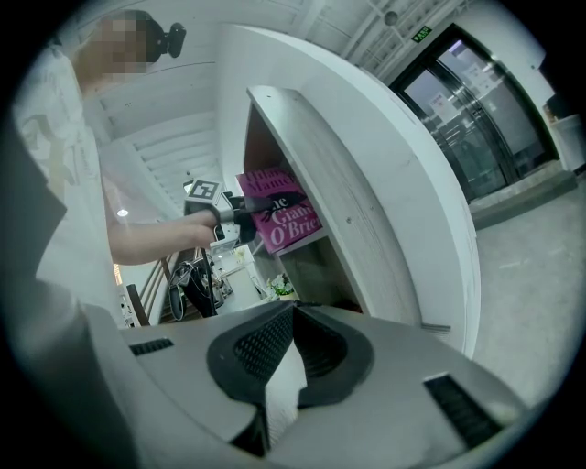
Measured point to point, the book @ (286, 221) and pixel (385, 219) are 22.7 cm apart.
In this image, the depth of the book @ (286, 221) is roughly 35.1 cm.
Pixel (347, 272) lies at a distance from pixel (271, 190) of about 31.5 cm.
